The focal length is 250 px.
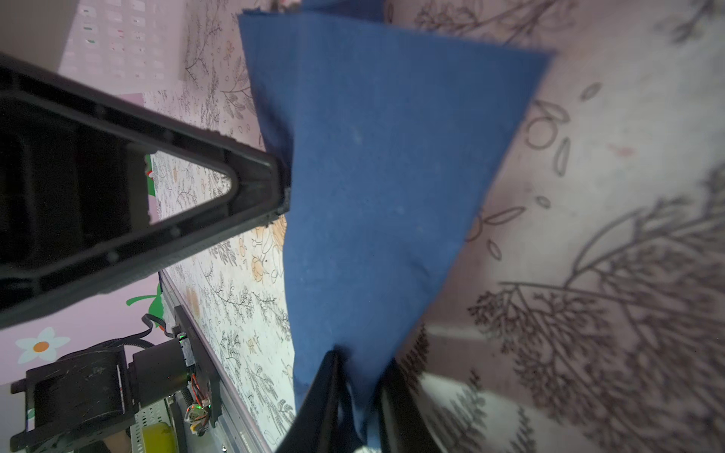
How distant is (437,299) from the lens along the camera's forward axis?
0.08 m

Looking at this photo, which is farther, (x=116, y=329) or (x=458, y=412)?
(x=116, y=329)

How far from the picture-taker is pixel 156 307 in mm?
585

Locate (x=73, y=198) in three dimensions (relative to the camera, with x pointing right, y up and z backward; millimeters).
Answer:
(-98, 7, -87)

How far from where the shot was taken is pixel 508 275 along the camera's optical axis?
0.06 m

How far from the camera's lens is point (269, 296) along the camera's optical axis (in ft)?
0.55

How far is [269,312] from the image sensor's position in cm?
17.1

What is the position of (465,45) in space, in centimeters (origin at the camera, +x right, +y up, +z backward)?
(2.6, 4.0, -6.2)

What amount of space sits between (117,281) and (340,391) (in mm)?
75

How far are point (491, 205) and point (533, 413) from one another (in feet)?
0.16

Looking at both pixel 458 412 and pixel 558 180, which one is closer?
pixel 558 180

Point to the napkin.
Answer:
[384,176]

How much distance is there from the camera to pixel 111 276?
0.07 meters

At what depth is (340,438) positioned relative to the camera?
88 mm

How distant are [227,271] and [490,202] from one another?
0.23 m

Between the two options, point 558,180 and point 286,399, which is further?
point 286,399

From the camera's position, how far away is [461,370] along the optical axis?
0.08 metres

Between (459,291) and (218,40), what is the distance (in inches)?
8.40
